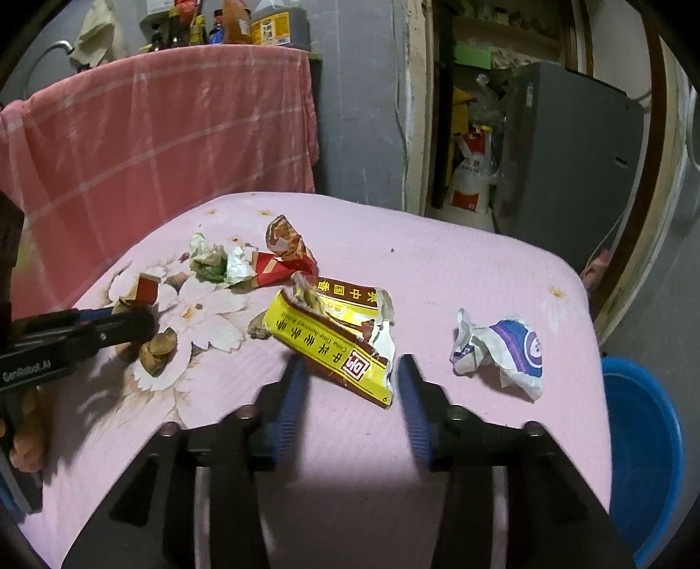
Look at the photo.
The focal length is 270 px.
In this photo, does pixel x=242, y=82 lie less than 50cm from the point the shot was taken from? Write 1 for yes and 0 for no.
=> 1
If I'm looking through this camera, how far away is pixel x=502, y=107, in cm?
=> roughly 97.7cm
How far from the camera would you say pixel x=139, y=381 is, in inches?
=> roughly 4.4in
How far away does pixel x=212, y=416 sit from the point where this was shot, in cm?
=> roughly 10.0cm
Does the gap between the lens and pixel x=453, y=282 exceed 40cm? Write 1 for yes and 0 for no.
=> 0
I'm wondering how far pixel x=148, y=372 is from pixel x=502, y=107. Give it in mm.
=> roughly 1608mm
